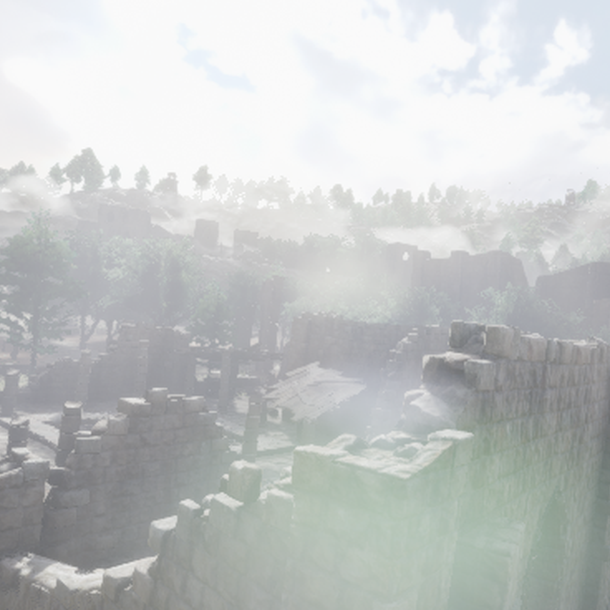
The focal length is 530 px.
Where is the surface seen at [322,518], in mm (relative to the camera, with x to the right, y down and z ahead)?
(187, 2089, 5046)

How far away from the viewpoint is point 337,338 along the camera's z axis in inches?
1225

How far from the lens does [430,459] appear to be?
15.8 ft

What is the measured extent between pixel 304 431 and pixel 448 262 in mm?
33255

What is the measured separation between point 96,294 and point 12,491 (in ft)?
166

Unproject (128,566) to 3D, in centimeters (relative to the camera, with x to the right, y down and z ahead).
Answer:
(-277, 420, 858)

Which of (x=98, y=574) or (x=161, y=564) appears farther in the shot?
(x=98, y=574)

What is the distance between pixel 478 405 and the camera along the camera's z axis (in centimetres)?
622

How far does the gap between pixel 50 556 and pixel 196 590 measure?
747 cm

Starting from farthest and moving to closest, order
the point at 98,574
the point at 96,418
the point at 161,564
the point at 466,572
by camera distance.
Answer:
the point at 96,418
the point at 98,574
the point at 161,564
the point at 466,572

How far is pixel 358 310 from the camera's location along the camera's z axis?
46858 mm

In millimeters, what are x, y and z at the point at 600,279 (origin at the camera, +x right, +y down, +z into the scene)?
(28722, -2376, 48588)

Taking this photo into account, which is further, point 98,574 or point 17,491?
point 17,491

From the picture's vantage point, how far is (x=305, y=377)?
27177 mm

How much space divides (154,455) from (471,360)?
35.0 ft

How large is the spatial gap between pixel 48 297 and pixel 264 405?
19269mm

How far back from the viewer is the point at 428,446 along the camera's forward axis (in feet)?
16.7

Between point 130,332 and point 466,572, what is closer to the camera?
point 466,572

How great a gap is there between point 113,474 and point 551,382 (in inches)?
421

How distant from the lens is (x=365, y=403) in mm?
29264

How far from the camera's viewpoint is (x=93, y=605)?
857cm

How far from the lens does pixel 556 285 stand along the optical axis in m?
52.1

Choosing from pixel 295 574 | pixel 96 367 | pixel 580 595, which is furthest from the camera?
pixel 96 367
